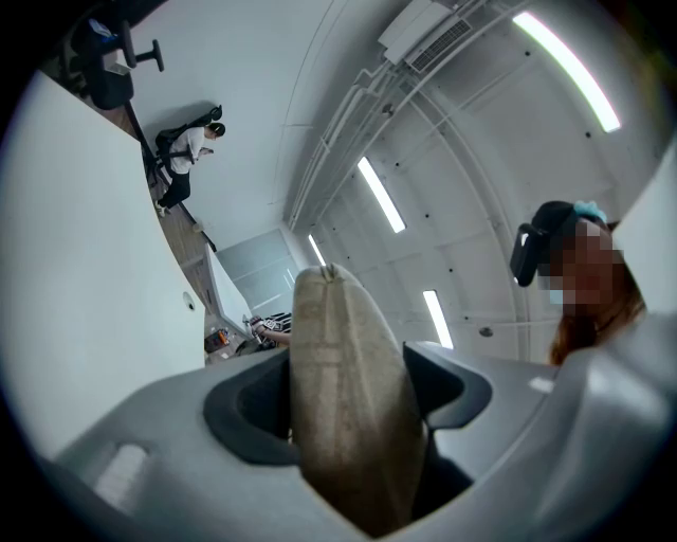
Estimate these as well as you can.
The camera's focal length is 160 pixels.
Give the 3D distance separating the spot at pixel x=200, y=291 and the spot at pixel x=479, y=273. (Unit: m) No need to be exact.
4.30 m
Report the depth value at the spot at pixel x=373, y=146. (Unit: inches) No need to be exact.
99 in
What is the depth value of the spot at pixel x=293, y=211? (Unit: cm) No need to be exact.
432 cm
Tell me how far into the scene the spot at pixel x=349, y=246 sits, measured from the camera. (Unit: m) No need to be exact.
4.54 m
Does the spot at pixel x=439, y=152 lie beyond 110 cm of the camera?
Yes
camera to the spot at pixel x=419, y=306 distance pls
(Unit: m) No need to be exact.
3.31 m
